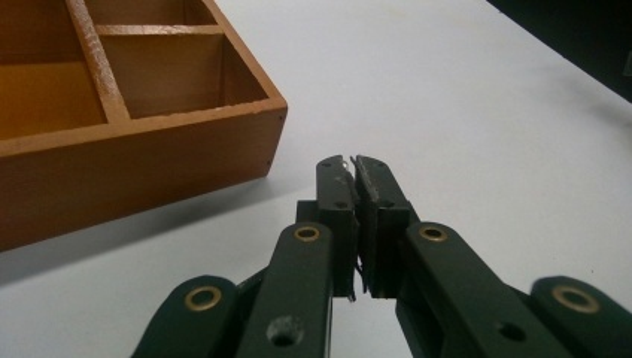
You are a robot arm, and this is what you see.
Operator: Which is further off, the spot at pixel (29, 60) or the spot at pixel (122, 200)?
Robot: The spot at pixel (29, 60).
Operator: Which sits closer to the camera, the spot at pixel (166, 129) or the spot at pixel (610, 260), in this frame?
Robot: The spot at pixel (166, 129).
Operator: In the actual world, the spot at pixel (57, 260) is how far from the spot at pixel (15, 160)?
Robot: 5.0 cm.
Operator: What's the depth to the spot at pixel (127, 205)?
Robot: 13.9 cm.
Operator: Check which of the spot at pixel (15, 160) and the spot at pixel (57, 260) is farther from the camera.
Robot: The spot at pixel (57, 260).
